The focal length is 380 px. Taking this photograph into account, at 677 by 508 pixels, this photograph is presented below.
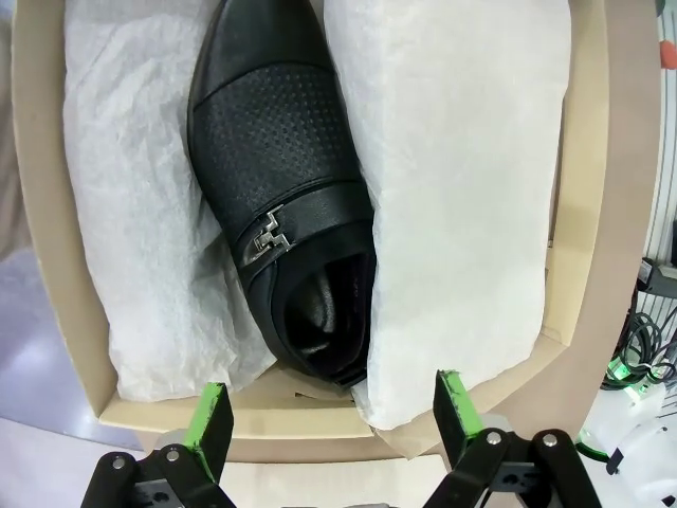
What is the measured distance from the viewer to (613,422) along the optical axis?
509 millimetres

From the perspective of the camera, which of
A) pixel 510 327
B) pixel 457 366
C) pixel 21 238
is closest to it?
pixel 457 366

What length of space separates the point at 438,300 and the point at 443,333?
0.095 ft

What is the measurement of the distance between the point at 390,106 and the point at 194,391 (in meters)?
0.24

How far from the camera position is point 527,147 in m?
0.24

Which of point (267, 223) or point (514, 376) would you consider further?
point (514, 376)

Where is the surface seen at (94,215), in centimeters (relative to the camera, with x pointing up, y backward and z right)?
(3.2, -21.6, -15.8)

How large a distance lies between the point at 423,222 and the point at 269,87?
0.363ft

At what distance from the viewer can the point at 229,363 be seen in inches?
10.92

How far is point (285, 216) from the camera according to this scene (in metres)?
0.20

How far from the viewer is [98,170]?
204mm

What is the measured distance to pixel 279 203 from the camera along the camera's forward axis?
0.660ft

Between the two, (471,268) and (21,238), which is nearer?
(471,268)

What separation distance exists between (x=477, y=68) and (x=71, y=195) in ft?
0.91

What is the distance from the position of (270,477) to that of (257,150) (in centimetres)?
37.9

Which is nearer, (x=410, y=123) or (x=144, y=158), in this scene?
(x=410, y=123)

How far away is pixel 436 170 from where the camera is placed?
0.20 metres

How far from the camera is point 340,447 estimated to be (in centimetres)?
41.4

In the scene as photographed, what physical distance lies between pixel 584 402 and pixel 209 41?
0.56m

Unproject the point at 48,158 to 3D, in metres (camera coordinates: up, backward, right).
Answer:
(0.069, -0.193, -0.187)

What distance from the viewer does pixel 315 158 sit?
199mm

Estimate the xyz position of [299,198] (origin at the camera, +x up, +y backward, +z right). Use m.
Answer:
(0.034, -0.199, -0.019)

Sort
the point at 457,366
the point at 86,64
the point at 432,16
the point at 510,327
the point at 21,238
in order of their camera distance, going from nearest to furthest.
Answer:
the point at 432,16 → the point at 86,64 → the point at 457,366 → the point at 510,327 → the point at 21,238
